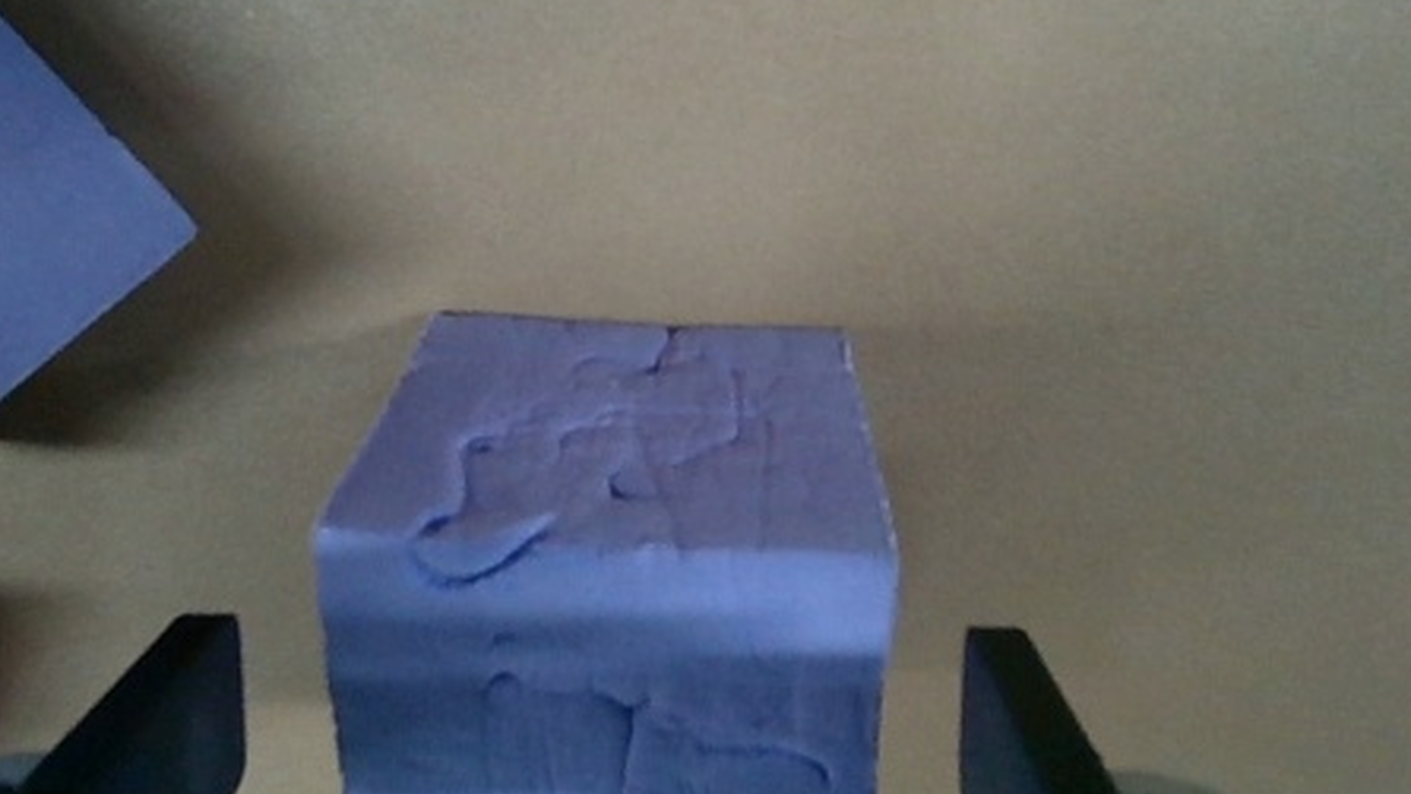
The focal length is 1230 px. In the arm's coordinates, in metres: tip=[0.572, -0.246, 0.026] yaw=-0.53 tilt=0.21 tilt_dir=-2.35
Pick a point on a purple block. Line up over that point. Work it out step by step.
Purple block: at (602, 640)
Where the gripper would land: (603, 689)
Offset right in the picture ~ 0.004 m
Offset up in the picture ~ 0.027 m
Picture right, in the arm's axes = (cos(yaw), sin(yaw)) = (cos(-0.53), sin(-0.53)) = (0.863, -0.506)
Picture up, in the arm's axes = (-sin(yaw), cos(yaw)) = (0.506, 0.863)
Move = offset right * picture right + offset up * picture up = 0.004 * (0.863, -0.506) + 0.027 * (0.506, 0.863) = (0.017, 0.021) m
Goal = tip + move = (0.572, -0.246) + (0.017, 0.021) = (0.589, -0.225) m
Length of the move = sqrt(0.017**2 + 0.021**2) = 0.027 m
Lined up before moving (within 0.02 m)? 0.027 >= 0.02, so no
